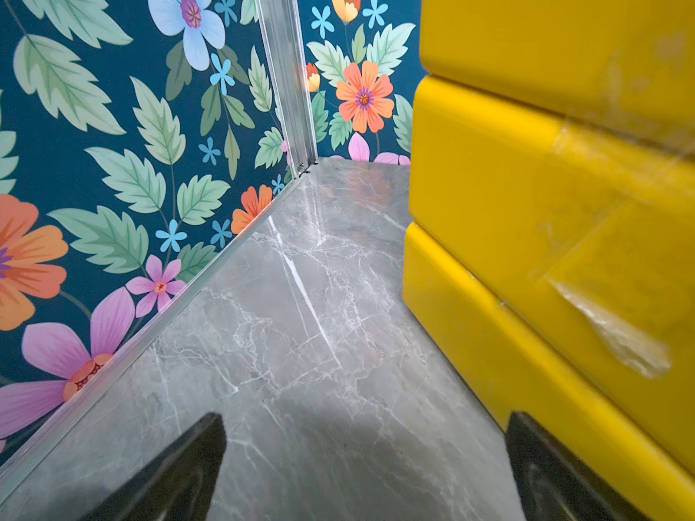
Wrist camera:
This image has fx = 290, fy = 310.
(1) Give the up/down error between the gripper's forward axis and the drawer located at (x=638, y=250), measured in the wrist camera view. Answer in centimeters. Number only. Positive means up.
Solution: 5.5
(2) To center the gripper on the drawer located at (x=638, y=250), go left or right?
Solution: right
(3) Estimate depth: the drawer located at (x=638, y=250). Answer in centimeters. Number only.
Solution: 7.9
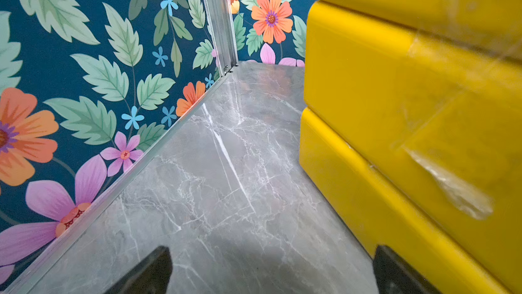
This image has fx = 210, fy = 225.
(4) Give the up/down error between the gripper's forward axis and the drawer located at (x=468, y=125), measured in the wrist camera view. Answer in centimeters. Number only. Positive means up.
Solution: 5.7
(5) To center the gripper on the drawer located at (x=468, y=125), go left or right?
Solution: right
(6) Estimate depth: the drawer located at (x=468, y=125). Answer in centimeters. Number only.
Solution: 7.8
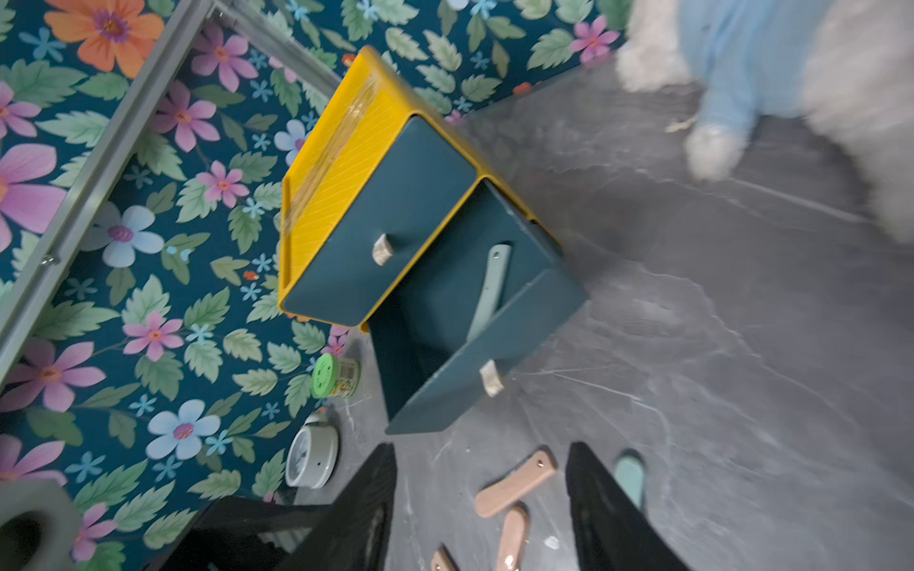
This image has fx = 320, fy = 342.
(7) Give the up/down error between the gripper's forward axis and the top drawer located at (x=423, y=177), measured in the wrist camera view. Answer in centimeters. Number only. Positive means up.
Solution: 4.6
(8) To center the gripper on the bottom drawer located at (x=436, y=395), go left or right?
Solution: left
(9) Estimate depth: the top drawer located at (x=423, y=177). Answer in centimeters. Number only.
Solution: 22.9
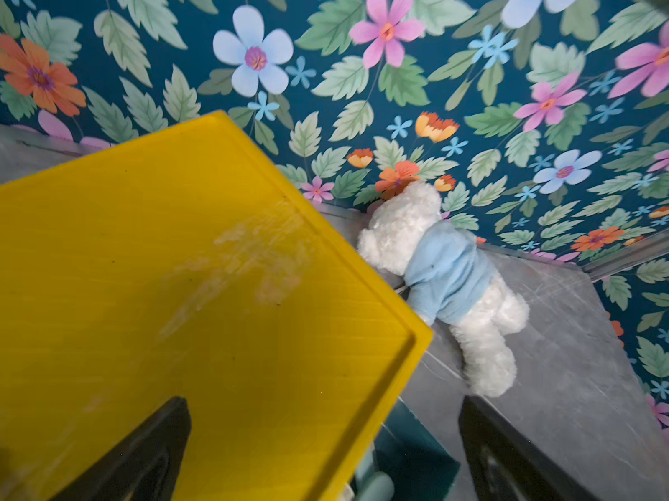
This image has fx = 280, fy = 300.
(10) To center the gripper on the teddy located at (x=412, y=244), go left or right?
Solution: right
(11) Estimate depth: the teddy. Answer in centimeters. Number only.
Solution: 39.8
